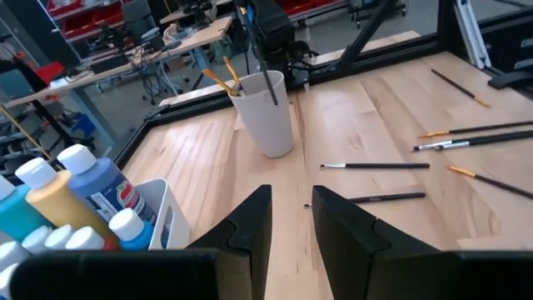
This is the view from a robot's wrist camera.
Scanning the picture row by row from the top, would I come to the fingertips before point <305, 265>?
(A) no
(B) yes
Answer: B
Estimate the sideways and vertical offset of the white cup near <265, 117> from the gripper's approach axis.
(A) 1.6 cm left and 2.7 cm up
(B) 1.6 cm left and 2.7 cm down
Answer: B
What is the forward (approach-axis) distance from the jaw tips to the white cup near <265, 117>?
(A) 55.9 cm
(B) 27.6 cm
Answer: B
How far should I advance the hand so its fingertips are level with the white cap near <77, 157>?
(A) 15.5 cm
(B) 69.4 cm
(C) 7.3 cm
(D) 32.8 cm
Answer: A
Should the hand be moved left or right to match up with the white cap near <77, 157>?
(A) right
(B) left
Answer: B
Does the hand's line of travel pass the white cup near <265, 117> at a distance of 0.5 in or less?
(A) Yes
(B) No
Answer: B
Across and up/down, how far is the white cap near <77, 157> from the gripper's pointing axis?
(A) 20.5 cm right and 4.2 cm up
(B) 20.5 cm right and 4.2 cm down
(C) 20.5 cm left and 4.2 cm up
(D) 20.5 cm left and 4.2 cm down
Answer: D
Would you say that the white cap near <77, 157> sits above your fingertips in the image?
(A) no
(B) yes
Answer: B
